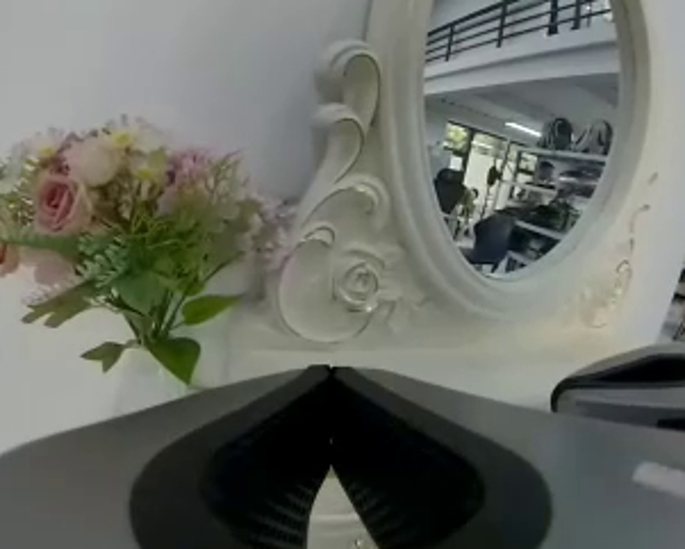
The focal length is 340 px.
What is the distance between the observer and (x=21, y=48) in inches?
8.04

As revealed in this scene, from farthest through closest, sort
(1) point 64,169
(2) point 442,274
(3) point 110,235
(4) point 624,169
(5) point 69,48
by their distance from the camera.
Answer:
(4) point 624,169 > (2) point 442,274 > (5) point 69,48 > (3) point 110,235 > (1) point 64,169

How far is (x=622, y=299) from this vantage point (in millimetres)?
569

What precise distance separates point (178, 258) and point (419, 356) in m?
0.315

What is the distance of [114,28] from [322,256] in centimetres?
30.4

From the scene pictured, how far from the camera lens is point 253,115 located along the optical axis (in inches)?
11.90

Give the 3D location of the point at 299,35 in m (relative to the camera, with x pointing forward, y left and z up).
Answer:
(0.283, 0.041, 0.233)

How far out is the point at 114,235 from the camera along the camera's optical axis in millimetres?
183

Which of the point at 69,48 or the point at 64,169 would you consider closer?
the point at 64,169

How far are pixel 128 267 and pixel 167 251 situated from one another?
0.098 feet

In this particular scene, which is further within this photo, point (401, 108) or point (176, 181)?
point (401, 108)

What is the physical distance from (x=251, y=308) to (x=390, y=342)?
17.2 cm

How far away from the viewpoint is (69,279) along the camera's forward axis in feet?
0.551

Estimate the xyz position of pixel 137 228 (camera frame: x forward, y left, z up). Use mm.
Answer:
(194, 128, 25)

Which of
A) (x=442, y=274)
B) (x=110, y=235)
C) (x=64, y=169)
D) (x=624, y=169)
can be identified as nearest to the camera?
(x=64, y=169)

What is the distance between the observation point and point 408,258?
0.381 metres

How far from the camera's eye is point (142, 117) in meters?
0.270

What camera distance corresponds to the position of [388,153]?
1.041ft

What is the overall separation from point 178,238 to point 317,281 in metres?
0.161

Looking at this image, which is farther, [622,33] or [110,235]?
[622,33]

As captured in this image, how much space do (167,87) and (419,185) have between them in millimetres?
268

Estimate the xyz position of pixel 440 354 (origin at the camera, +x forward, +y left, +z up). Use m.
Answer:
(0.442, -0.125, -0.105)

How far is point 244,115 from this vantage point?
0.983 feet
